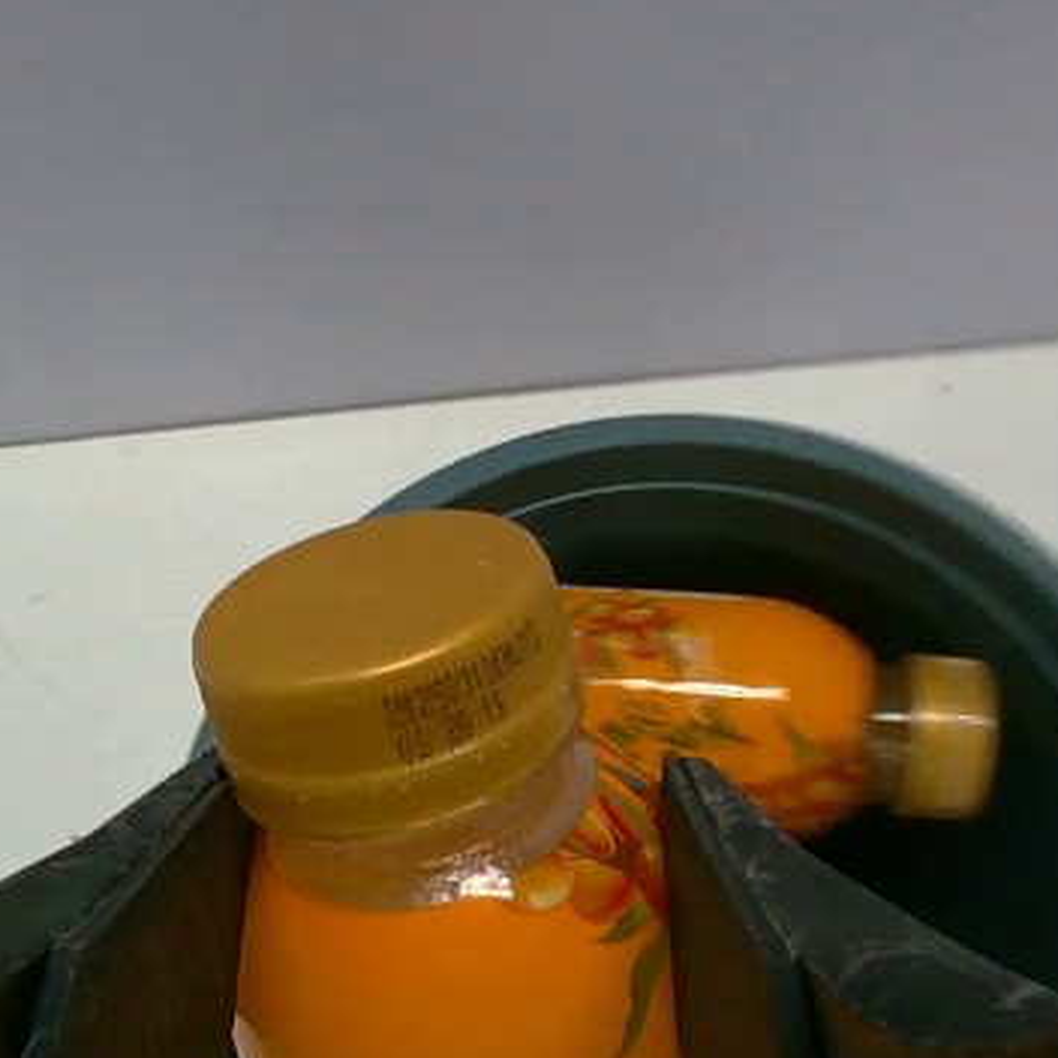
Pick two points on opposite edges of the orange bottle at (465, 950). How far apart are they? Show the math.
Actual size ≈ 4.7 cm
Edges: (243, 983), (662, 921)
Size in the image = √((662 - 243)² + (983 - 921)²) = 424 px
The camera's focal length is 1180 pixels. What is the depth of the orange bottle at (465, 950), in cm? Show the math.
Distance = focal length × actual size / size in the image = 1180 × 4.7 / 424 = 13.1 cm
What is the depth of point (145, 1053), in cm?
10.1
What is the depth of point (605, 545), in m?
0.299
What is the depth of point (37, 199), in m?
0.426
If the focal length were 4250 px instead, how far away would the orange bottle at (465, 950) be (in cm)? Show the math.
Distance = focal length × actual size / size in the image = 4250 × 4.7 / 424 = 47.1 cm
